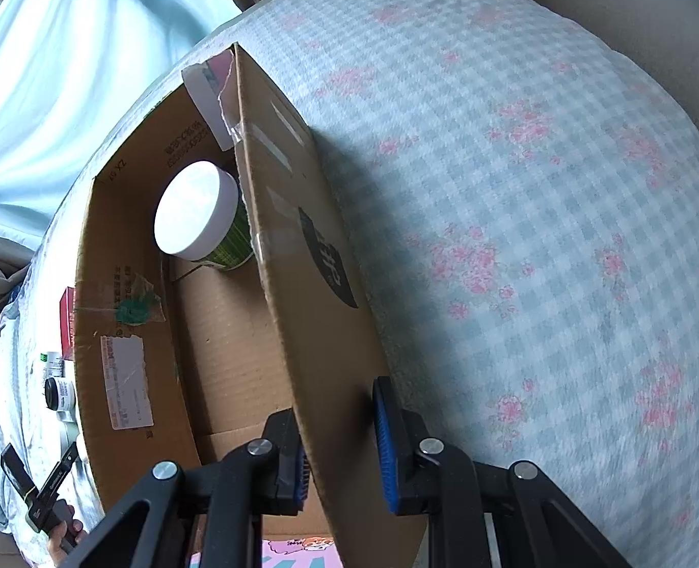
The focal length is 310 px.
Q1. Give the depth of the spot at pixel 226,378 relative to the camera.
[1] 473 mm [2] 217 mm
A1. [2] 217 mm

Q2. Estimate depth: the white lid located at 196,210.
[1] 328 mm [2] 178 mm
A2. [2] 178 mm

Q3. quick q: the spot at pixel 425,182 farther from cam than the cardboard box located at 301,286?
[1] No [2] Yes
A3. [2] Yes

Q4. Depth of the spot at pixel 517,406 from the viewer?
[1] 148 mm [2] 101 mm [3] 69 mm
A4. [1] 148 mm

